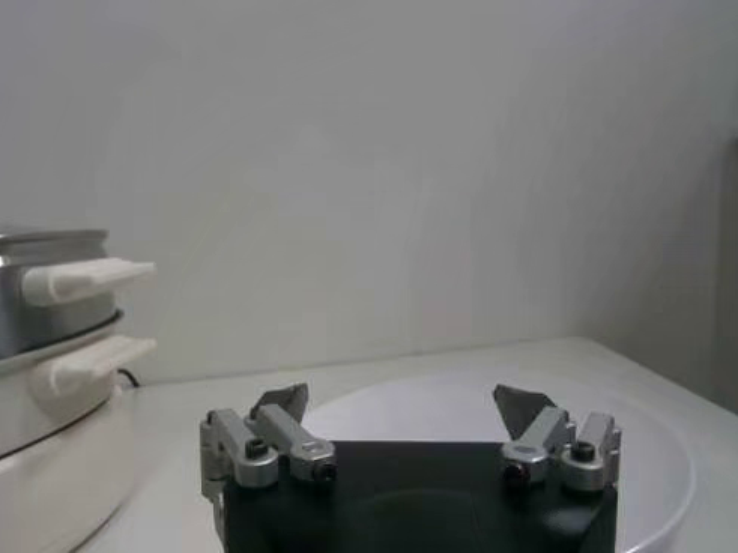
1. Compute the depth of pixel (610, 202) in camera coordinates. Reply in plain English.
I'd say 712 mm.
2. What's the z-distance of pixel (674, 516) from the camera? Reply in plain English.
About 268 mm from the camera.
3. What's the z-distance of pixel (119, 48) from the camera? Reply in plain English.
Close to 670 mm.
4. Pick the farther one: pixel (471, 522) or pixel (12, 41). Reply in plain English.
Pixel (12, 41), it's more distant.
